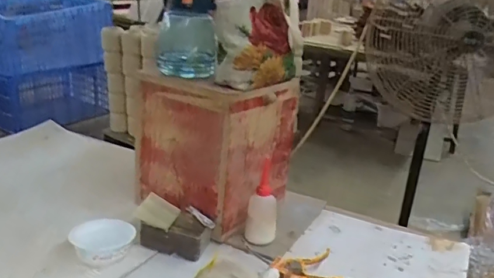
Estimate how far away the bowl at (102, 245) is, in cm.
84.2
